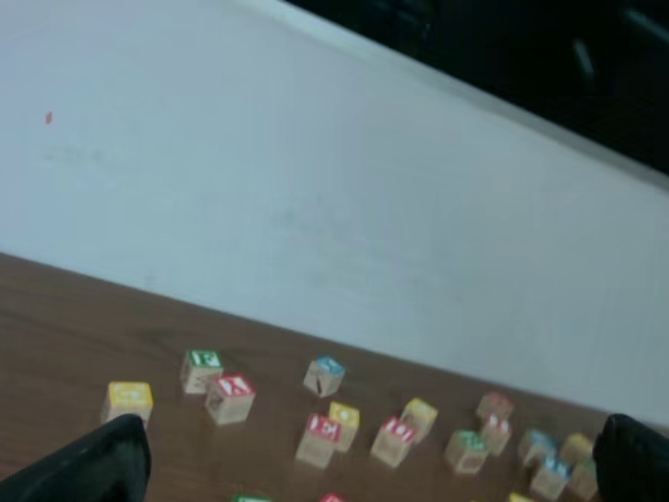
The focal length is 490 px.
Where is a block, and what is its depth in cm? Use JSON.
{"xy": [230, 399], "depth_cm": 42.7}
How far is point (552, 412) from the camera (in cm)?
73.3
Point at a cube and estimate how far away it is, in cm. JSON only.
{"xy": [320, 438], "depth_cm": 42.3}
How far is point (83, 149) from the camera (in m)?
0.538
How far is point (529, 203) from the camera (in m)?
0.662
